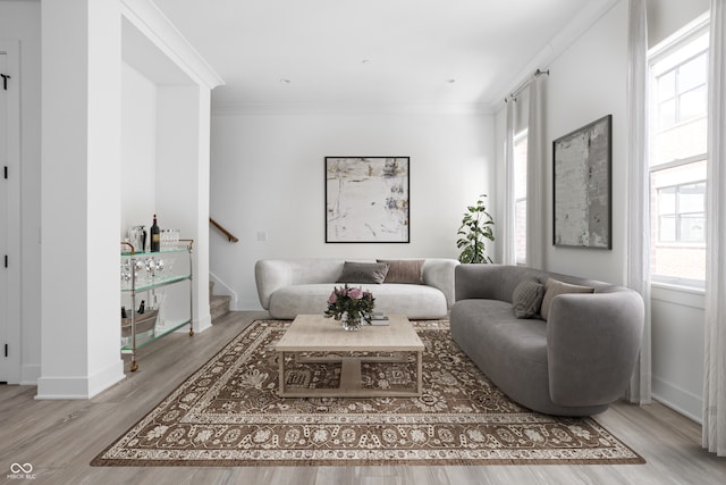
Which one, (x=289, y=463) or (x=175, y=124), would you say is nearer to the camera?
(x=289, y=463)

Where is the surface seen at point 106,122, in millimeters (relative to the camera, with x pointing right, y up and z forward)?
(-1792, 838, 2990)

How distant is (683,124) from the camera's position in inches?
105

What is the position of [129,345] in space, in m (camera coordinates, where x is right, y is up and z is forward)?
(-1.95, -0.86, 3.58)

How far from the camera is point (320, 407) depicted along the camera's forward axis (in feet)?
8.56

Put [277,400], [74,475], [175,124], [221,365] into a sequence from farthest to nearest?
1. [175,124]
2. [221,365]
3. [277,400]
4. [74,475]

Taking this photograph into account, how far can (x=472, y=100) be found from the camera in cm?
598

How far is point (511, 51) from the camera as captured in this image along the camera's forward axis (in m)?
4.34

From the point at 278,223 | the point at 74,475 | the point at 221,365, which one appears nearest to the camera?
the point at 74,475

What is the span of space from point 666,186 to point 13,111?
4504 mm

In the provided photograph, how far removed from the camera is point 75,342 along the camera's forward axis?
2.76 metres

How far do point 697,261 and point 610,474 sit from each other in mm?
1480

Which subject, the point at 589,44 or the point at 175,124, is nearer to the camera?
the point at 589,44

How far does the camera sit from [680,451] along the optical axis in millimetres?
2096

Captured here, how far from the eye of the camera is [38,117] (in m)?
3.03

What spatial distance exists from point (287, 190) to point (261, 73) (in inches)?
68.1

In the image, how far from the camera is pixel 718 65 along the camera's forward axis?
6.92ft

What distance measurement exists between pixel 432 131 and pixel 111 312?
473 cm

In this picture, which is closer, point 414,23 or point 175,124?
point 414,23

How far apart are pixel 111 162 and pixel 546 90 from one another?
159 inches

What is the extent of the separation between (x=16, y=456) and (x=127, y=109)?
10.5 feet

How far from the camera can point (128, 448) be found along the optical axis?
210 centimetres

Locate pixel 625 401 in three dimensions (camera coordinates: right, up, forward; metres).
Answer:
(1.71, -1.03, 2.79)
